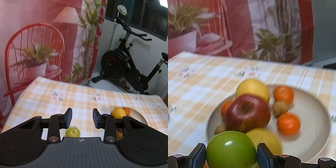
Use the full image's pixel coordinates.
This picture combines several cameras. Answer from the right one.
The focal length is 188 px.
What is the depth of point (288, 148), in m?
0.26
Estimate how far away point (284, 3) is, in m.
0.79
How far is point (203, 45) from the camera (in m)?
0.76
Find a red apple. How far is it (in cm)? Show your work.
Pixel: (248, 113)
Edge pixels: (222, 119), (269, 107)
Span in pixels = √((269 − 222)² + (119 − 107)²) = 49 px
True span ≈ 7.1 cm
Distance = focal length × true span / span in pixels = 188 × 7.1 / 49 = 27.2 cm
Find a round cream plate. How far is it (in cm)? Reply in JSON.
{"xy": [316, 126], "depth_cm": 27.7}
